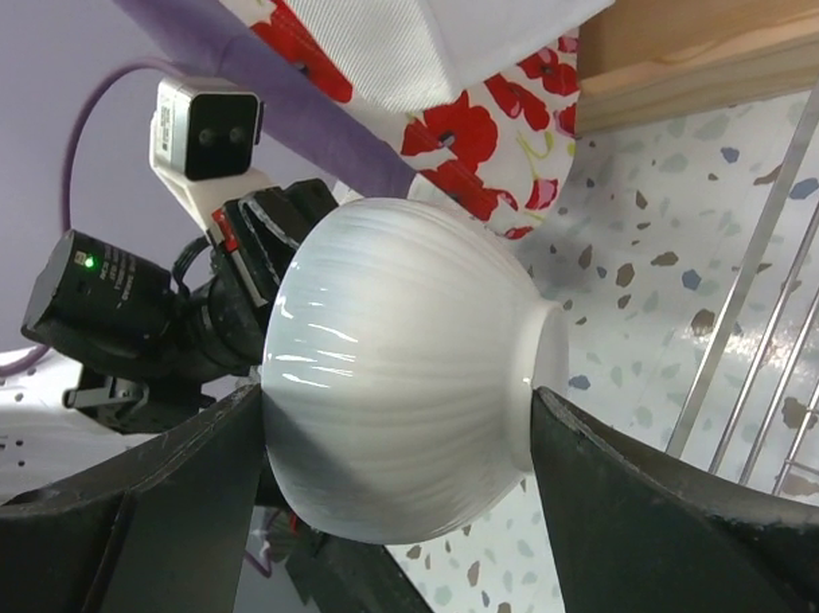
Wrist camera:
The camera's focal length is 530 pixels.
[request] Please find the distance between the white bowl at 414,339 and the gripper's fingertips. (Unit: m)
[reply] Roughly 0.027 metres.
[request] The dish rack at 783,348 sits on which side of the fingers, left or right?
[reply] Right.
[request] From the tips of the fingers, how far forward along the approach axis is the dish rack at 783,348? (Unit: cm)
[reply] Roughly 10.7 centimetres.
